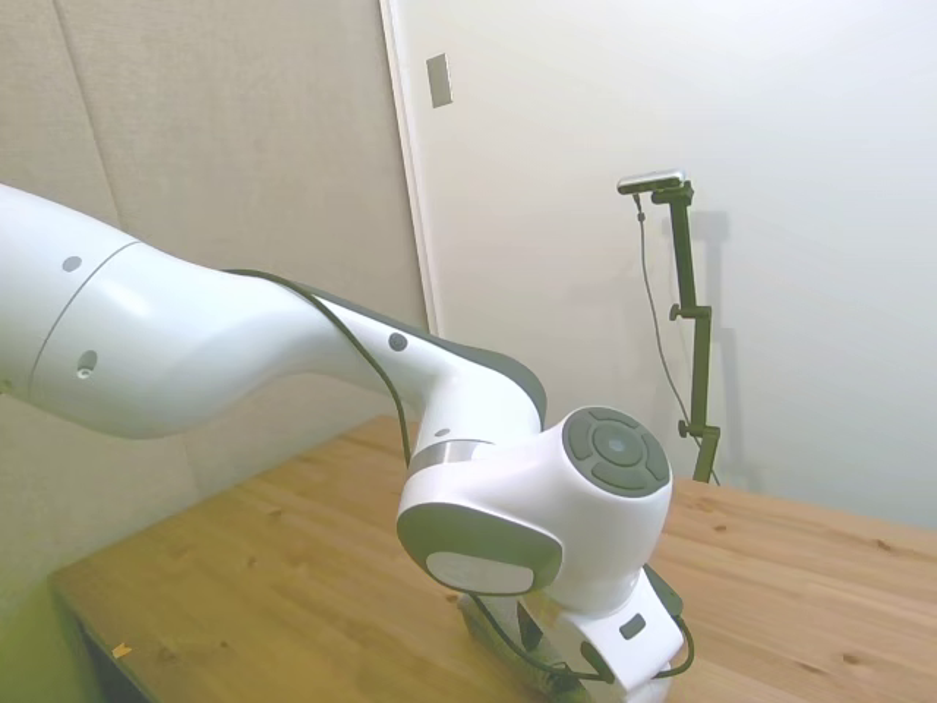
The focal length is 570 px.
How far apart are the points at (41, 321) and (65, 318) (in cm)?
1.0
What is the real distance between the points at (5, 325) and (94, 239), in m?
0.06
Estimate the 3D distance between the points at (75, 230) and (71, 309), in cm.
4.8
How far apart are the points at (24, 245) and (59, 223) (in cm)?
2.3
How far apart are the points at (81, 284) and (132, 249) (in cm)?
4.3
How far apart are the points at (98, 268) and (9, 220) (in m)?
0.05
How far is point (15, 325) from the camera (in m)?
0.28
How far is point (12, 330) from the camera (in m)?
0.28
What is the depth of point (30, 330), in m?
0.28
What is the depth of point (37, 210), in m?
0.30
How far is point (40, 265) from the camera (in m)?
0.29
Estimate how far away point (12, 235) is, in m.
0.29
